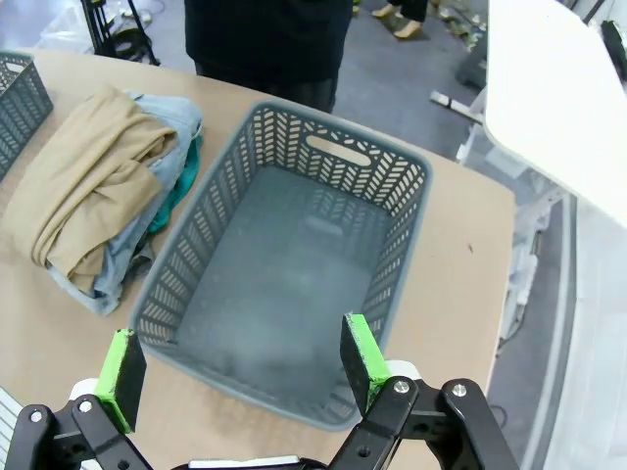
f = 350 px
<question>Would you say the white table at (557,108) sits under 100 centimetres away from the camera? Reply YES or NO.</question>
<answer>YES</answer>
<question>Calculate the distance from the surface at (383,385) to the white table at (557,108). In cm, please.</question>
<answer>Estimated: 89.0 centimetres.</answer>
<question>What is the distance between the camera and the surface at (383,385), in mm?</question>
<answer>The camera is 94 millimetres from the surface at (383,385).</answer>
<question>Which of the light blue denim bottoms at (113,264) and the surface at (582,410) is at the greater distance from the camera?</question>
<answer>Farther: the surface at (582,410)</answer>
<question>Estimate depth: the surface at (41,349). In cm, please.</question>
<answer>That's 36.3 centimetres.</answer>
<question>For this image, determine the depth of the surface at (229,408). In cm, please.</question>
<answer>I'd say 37.3 centimetres.</answer>
